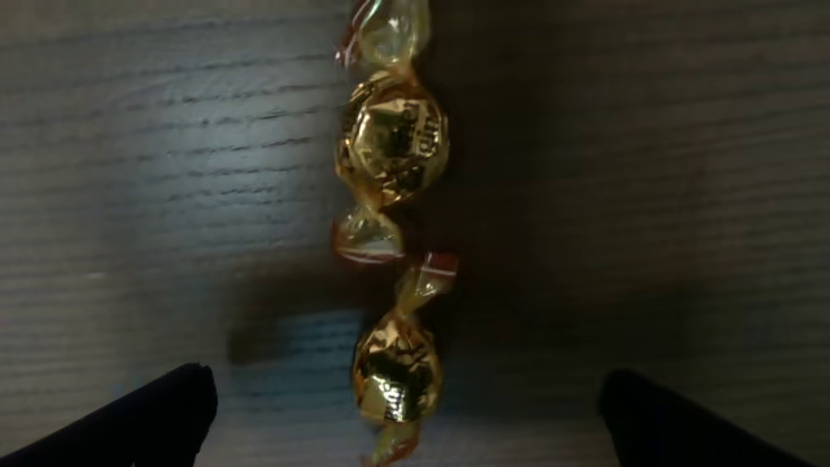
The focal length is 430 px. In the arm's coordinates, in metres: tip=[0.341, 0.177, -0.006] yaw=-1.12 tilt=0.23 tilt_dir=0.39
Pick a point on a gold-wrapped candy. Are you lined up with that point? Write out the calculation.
Gold-wrapped candy: at (396, 369)
Spot straight below the gripper: (413, 367)
Offset right in the picture ~ -0.004 m
Offset up in the picture ~ 0.002 m
Picture right, in the arm's axes = (cos(yaw), sin(yaw)) = (cos(-1.12), sin(-1.12)) = (0.436, -0.900)
Picture up, in the arm's axes = (-sin(yaw), cos(yaw)) = (0.900, 0.436)
Move = offset right * picture right + offset up * picture up = -0.004 * (0.436, -0.900) + 0.002 * (0.900, 0.436) = (0.000, 0.004) m
Target = tip + move = (0.341, 0.177) + (0.000, 0.004) = (0.341, 0.181) m
Length of the move = sqrt(0.000**2 + 0.004**2) = 0.004 m
Lined up (within 0.02 m)? 0.004 < 0.02, so yes
